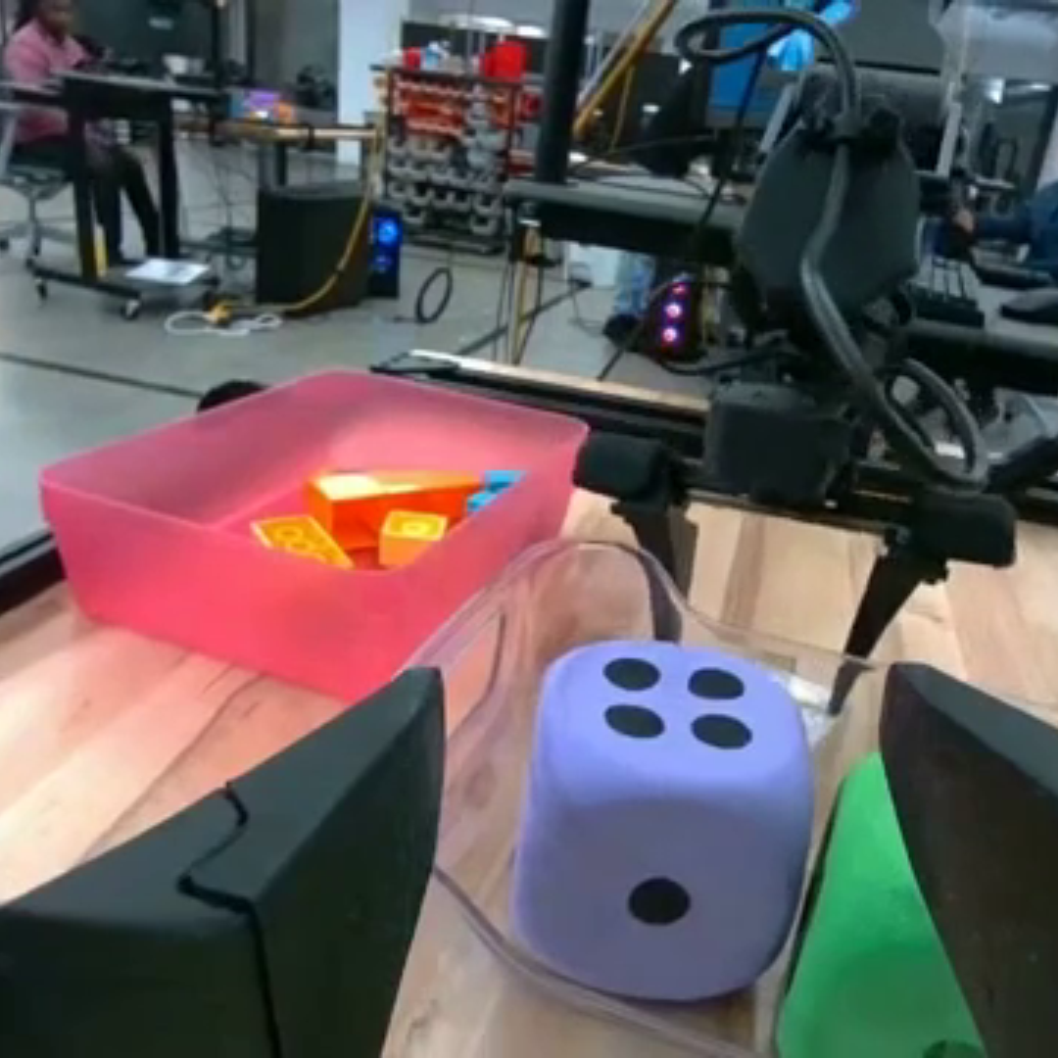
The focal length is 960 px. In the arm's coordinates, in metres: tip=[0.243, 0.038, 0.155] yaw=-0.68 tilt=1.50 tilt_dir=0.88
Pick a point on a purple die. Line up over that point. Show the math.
Purple die: pixel (662, 815)
Where the gripper would land: below the image
Gap right in the image ≈ 0.022 m
Gap up in the image ≈ 0.116 m
Image right, in the arm's axes = (cos(yaw), sin(yaw)) = (cos(-0.68), sin(-0.68)) = (0.778, -0.629)
Image up, in the arm's axes = (-sin(yaw), cos(yaw)) = (0.629, 0.778)
Move = gap right × image right + gap up × image up = 0.022 × (0.778, -0.629) + 0.116 × (0.629, 0.778) = (0.090, 0.076) m
Goal = tip + move = (0.243, 0.038) + (0.090, 0.076) = (0.333, 0.114) m
Length of the move = √(0.090² + 0.076²) = 0.118 m
Lined up already (within 0.02 m)? 0.118 ≥ 0.02, so no
